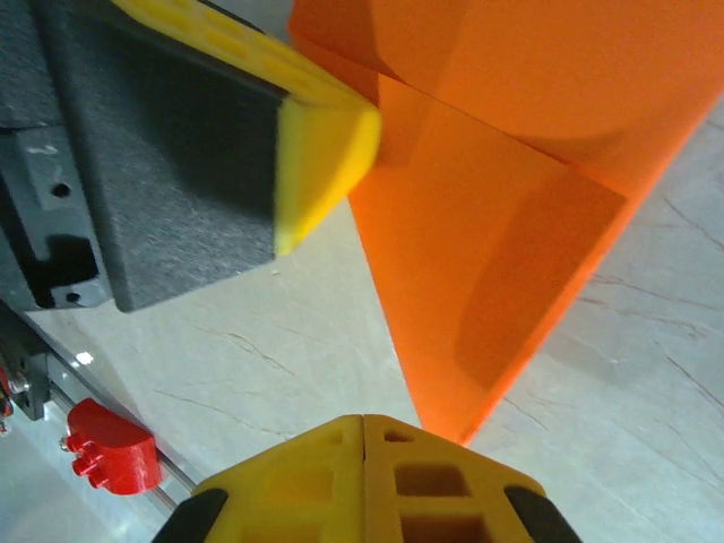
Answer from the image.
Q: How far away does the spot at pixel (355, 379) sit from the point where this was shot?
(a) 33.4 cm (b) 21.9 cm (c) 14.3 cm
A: (c) 14.3 cm
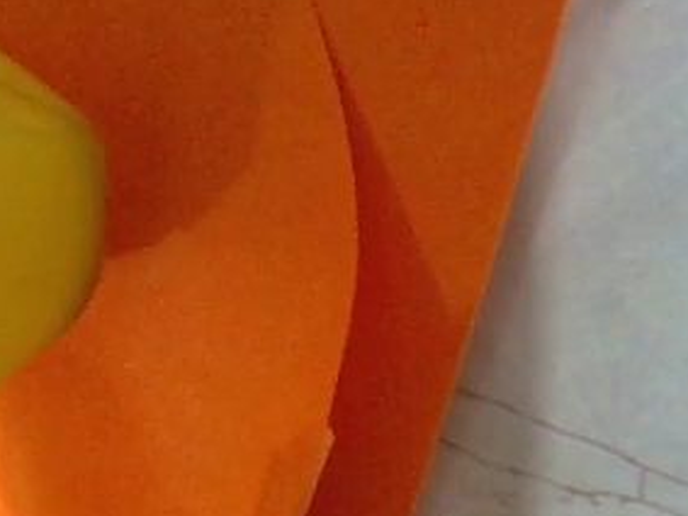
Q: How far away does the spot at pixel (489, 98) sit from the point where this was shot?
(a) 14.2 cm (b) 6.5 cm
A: (b) 6.5 cm
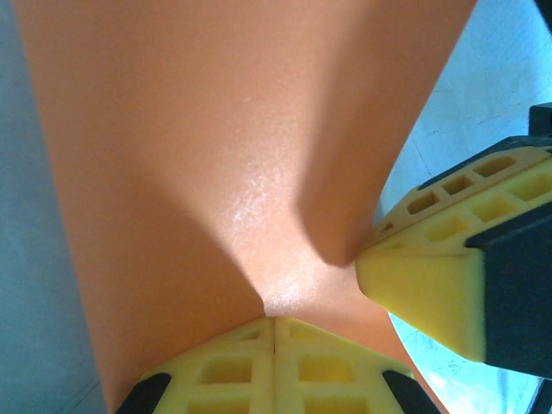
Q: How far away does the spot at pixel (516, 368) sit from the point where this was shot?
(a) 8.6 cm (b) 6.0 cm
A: (a) 8.6 cm
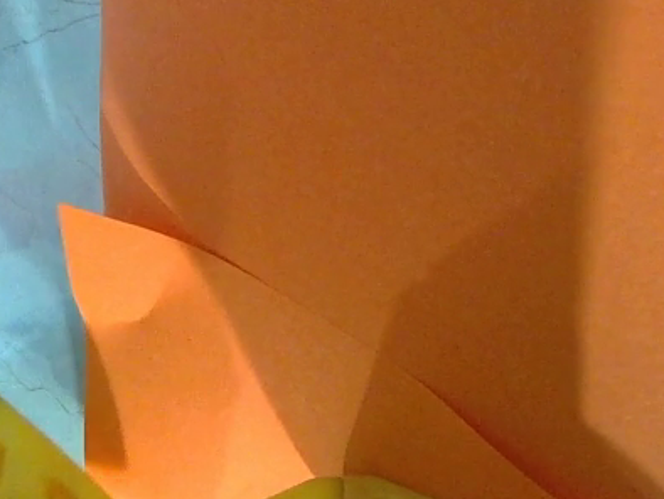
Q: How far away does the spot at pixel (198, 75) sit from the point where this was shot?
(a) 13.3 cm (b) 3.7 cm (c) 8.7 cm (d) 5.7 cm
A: (c) 8.7 cm
